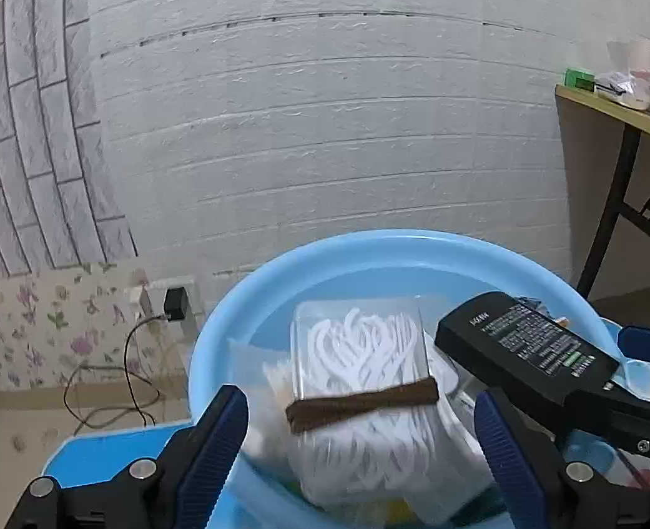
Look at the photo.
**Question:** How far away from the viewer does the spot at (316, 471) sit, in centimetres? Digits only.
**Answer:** 12.5

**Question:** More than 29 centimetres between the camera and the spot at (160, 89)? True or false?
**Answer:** true

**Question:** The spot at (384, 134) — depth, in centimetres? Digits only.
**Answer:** 67.1

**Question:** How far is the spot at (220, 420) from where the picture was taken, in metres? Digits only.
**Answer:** 0.095

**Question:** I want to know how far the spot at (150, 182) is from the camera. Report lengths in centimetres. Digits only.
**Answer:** 64.7

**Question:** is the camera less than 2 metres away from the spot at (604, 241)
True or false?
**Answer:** true

